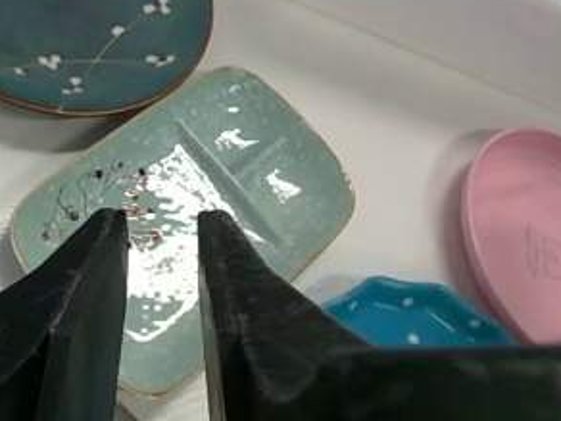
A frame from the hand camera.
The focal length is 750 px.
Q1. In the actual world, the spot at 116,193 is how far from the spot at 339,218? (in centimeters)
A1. Straight line: 14.7 centimeters.

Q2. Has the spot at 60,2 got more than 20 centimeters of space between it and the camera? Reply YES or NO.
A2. YES.

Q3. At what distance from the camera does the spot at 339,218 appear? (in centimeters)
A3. Roughly 49.6 centimeters.

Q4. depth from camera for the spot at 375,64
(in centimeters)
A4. Roughly 59.5 centimeters.

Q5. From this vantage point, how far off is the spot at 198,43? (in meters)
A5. 0.487 meters.

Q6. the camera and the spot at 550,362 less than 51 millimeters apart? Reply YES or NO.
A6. YES.

